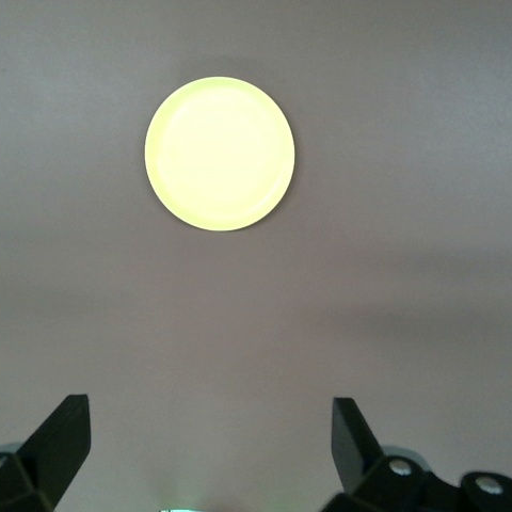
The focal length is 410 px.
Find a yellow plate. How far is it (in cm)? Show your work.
Position in the image: (220, 144)
Opposite edges: (219, 77), (219, 229)
Span in pixels = 229 - 77 = 152 px
Actual span ≈ 18.6 cm
Depth = focal length × actual span / span in pixels = 410 × 18.6 / 152 = 50.2 cm
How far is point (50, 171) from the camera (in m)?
0.537
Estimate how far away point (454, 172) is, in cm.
51.4
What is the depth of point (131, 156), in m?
0.528
